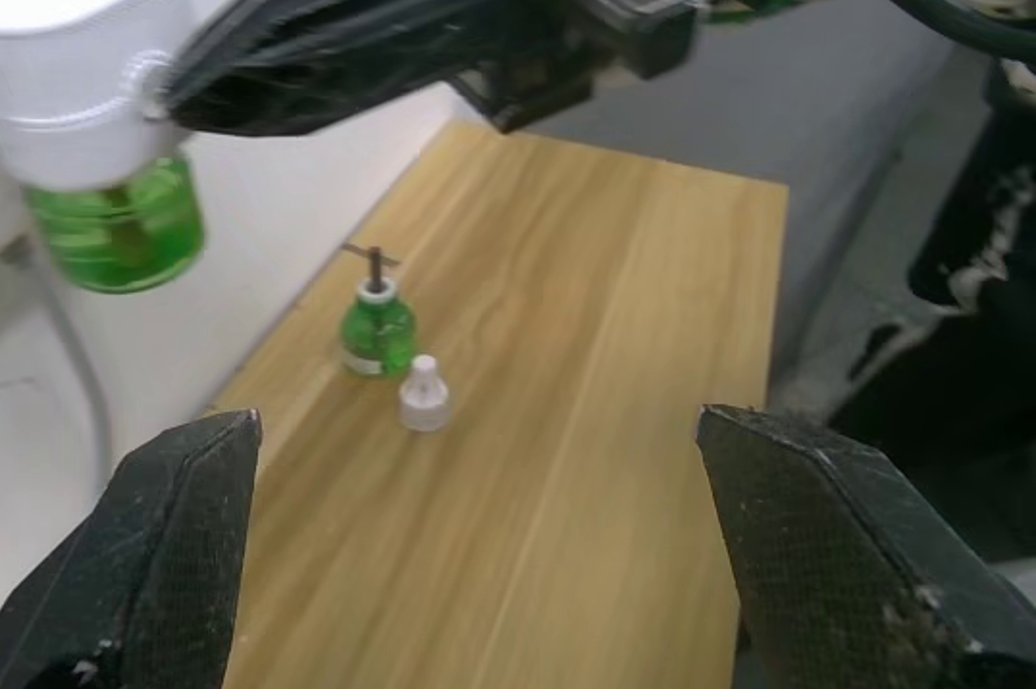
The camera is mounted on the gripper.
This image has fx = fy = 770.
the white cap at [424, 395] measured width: 2.7 centimeters
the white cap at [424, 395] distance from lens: 41.2 centimeters
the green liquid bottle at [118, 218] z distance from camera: 20.0 centimeters
